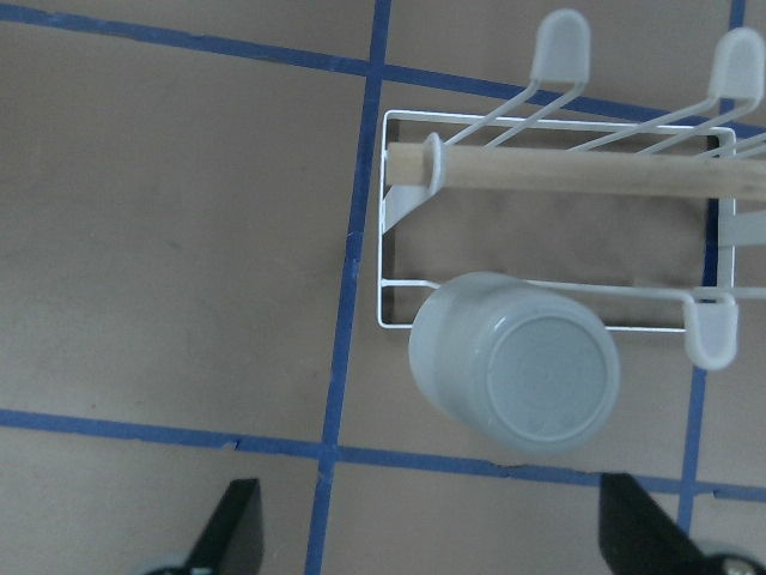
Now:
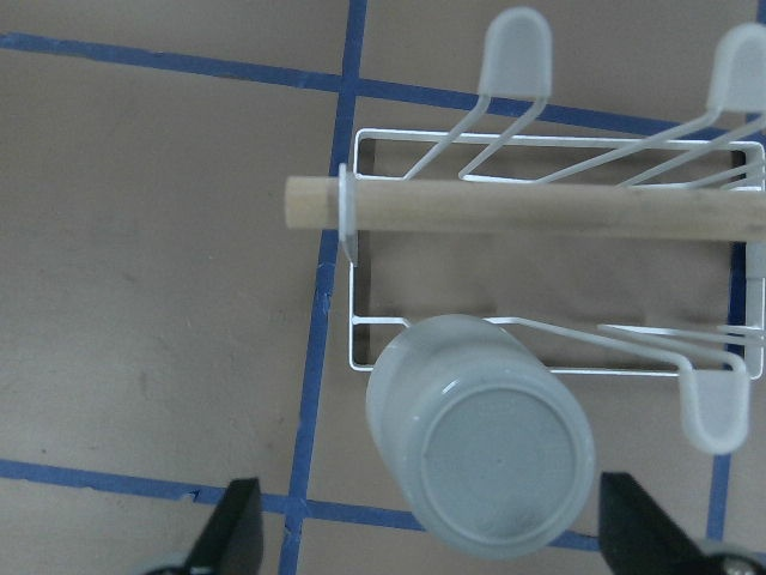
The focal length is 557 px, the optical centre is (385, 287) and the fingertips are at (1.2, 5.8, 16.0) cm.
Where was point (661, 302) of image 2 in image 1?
[646, 267]
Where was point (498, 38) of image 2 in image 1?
[548, 34]
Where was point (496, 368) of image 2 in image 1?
[543, 301]
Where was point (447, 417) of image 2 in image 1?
[507, 340]
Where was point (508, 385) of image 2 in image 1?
[555, 314]
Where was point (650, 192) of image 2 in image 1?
[669, 158]
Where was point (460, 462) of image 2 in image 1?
[517, 377]
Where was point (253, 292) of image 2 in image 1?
[288, 259]
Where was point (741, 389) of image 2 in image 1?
[732, 318]
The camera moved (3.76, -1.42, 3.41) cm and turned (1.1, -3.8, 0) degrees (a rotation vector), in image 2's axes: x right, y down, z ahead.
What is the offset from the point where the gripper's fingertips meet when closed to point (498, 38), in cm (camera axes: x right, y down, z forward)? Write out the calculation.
In image 1: (548, 34)
Lens distortion: small
Corrected for the turn = (548, 34) rotated by (-1.1, 3.8, 0) degrees = (587, 41)
Shift in x = 587 - 498 = 89 px
Pixels from centre = 587 - 385 = 202 px
Depth = (focal length · move right - pixels from centre · move ahead) / shift = (557 · 3.76 - 202 · 3.41) / 89 = (2094.32 - 688.82) / 89 = 1405.5 / 89 = 15.8 cm
Right of the camera = (x - centre x) · depth / focal length = (498 - 385) · 15.8 / 557 = 3.2 cm
Down from the camera = (y - centre y) · depth / focal length = (38 - 287) · 15.8 / 557 = -7.1 cm
Offset = (right, down, depth) - fingertips = (3.2, -7.1, 15.8) - (1.2, 5.8, 16.0) = (2.0, -12.9, -0.2) cm
Would closing now pinch that exact spot? no
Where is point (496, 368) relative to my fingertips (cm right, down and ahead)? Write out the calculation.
In image 1: (543, 301)
Lens distortion: small
Corrected for the turn = (543, 301) rotated by (-1.1, 3.8, 0) degrees = (584, 312)
Shift in x = 584 - 496 = 88 px
Pixels from centre = 584 - 385 = 199 px
Depth = (focal length · move right - pixels from centre · move ahead) / shift = (557 · 3.76 - 199 · 3.41) / 88 = (2094.32 - 678.59) / 88 = 1415.73 / 88 = 16.1 cm
Right of the camera = (x - centre x) · depth / focal length = (496 - 385) · 16.1 / 557 = 3.2 cm
Down from the camera = (y - centre y) · depth / focal length = (368 - 287) · 16.1 / 557 = 2.3 cm
Offset = (right, down, depth) - fingertips = (3.2, 2.3, 16.1) - (1.2, 5.8, 16.0) = (2.0, -3.5, 0.1) cm
Would closing now pinch that exact spot? no
